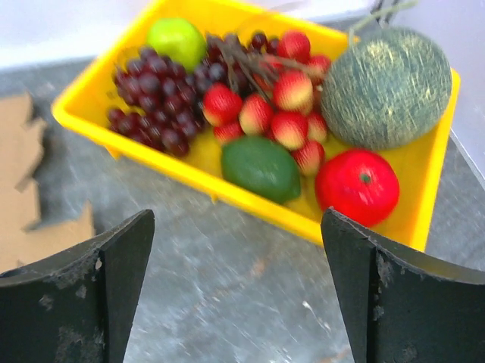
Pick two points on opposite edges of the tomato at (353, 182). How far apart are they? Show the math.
Physical span ≈ 7.3 cm
Edges: (319, 170), (398, 200)
Apparent span = √((398 − 319)² + (200 − 170)²) = 85 px
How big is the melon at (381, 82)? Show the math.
Physical span ≈ 10.6 cm
Edges: (361, 40), (411, 141)
Apparent span = √((411 − 361)² + (141 − 40)²) = 113 px
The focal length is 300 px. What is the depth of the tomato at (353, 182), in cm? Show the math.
Depth = focal length × physical span ÷ apparent span = 300 × 7.3 ÷ 85 = 25.8 cm
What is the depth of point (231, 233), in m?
0.308
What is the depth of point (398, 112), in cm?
25.6
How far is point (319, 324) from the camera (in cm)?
27.1
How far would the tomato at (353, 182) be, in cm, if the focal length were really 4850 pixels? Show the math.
Depth = focal length × physical span ÷ apparent span = 4850 × 7.3 ÷ 85 = 416.5 cm
